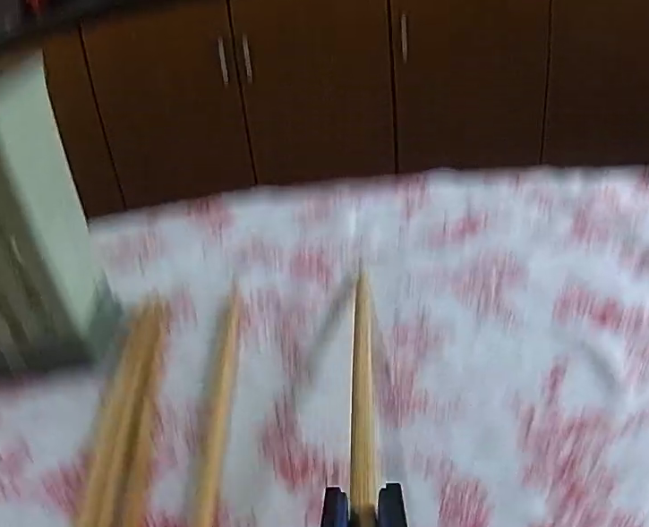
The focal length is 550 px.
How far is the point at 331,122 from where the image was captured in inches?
54.24

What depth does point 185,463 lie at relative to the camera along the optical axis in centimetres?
19.8

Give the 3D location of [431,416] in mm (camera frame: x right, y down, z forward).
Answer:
(42, 59, 205)

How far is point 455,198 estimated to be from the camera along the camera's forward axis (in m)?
0.358

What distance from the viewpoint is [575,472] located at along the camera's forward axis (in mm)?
172

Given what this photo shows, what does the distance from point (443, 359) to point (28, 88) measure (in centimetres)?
21.4

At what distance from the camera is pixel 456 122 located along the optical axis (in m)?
1.388

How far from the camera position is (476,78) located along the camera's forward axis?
1.324m

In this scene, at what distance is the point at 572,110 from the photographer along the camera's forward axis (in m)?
1.367

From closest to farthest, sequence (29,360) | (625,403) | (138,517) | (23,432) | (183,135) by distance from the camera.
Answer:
(138,517) < (625,403) < (23,432) < (29,360) < (183,135)

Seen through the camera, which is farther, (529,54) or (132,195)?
(132,195)

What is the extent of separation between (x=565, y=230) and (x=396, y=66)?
109.4cm

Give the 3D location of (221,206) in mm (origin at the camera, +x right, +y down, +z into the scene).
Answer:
(-70, -40, 375)

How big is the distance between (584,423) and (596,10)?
139.6 centimetres

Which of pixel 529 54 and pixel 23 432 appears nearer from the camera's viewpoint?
pixel 23 432

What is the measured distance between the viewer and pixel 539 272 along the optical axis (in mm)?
281

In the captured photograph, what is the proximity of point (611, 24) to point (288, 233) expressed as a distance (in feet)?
4.394

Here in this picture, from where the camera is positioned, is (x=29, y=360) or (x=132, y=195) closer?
(x=29, y=360)

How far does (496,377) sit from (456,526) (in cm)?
7.5

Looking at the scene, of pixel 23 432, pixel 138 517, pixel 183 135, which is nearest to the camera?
pixel 138 517

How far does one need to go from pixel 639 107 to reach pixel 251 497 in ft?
5.189

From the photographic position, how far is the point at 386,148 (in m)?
1.421

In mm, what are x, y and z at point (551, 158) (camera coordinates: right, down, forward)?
(627, -314, 1449)
